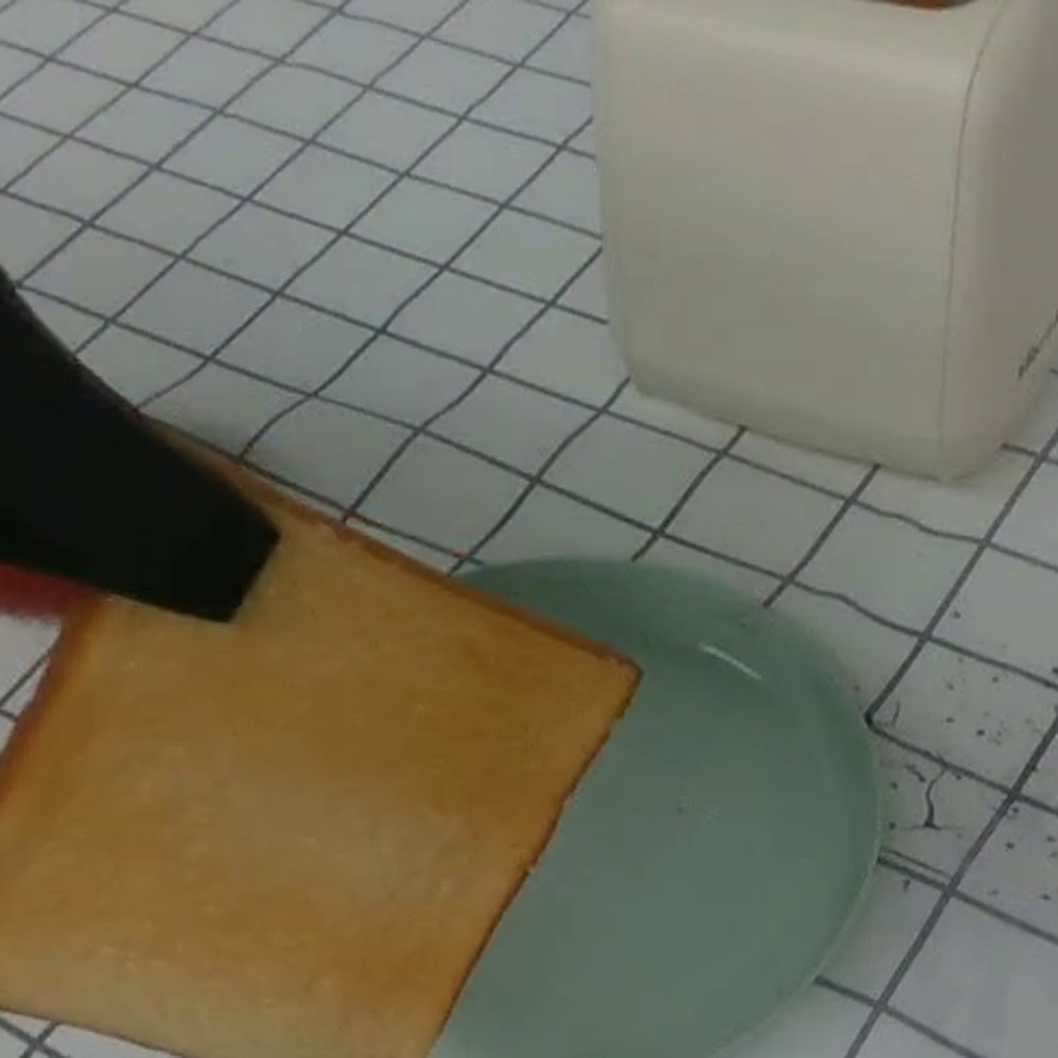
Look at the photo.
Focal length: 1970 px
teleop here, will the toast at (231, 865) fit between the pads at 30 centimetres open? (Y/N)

Y

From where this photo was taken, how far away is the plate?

53.2 centimetres

